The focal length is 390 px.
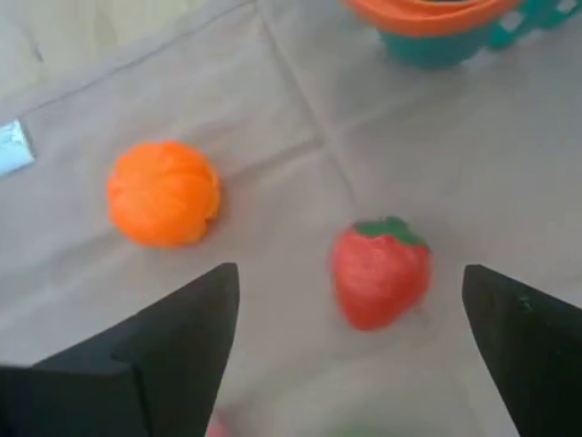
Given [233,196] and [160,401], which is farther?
[233,196]

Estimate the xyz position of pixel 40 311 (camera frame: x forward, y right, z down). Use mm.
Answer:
(224, -135, 50)

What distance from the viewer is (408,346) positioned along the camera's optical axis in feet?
0.606

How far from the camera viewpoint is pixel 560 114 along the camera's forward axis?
18.6 centimetres

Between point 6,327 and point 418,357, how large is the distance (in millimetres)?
219

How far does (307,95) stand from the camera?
0.702 feet

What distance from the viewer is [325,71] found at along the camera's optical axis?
21.4 cm

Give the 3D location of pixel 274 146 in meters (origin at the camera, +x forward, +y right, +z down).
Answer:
(0.214, -0.008, -0.039)

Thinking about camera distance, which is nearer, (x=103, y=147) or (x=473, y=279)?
(x=473, y=279)

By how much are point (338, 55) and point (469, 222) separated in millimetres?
113

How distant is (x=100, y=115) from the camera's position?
0.784 feet

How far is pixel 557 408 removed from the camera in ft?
0.230

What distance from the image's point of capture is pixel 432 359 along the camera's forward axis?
0.596ft

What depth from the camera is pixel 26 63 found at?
0.842ft

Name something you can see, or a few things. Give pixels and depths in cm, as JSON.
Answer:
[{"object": "red strawberry", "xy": [381, 272], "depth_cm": 15.3}, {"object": "white tag", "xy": [5, 147], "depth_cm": 24.4}]

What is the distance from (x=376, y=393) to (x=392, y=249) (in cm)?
7.7

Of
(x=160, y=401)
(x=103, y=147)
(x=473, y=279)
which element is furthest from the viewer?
(x=103, y=147)

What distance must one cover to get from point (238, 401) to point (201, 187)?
0.106 metres
